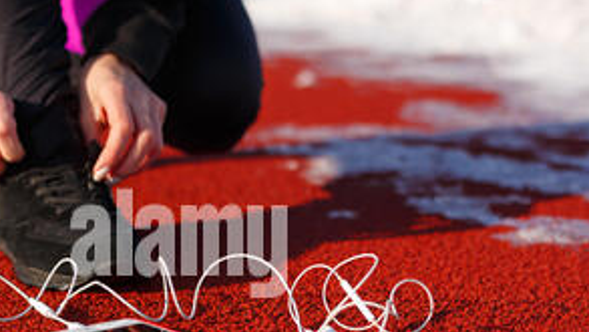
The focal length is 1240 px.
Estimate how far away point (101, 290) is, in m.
0.825
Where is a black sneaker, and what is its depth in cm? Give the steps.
Position in the image: (57, 208)
Edge pixels: (17, 103), (81, 282)
Span in the image = sqrt((81 - 17)^2 + (282 - 103)^2) = 190 px
Actual span ≈ 12.8 cm
Depth = focal length * actual span / span in the image = 1240 * 12.8 / 190 = 83.5 cm
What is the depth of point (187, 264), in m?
0.873
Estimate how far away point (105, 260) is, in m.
0.805
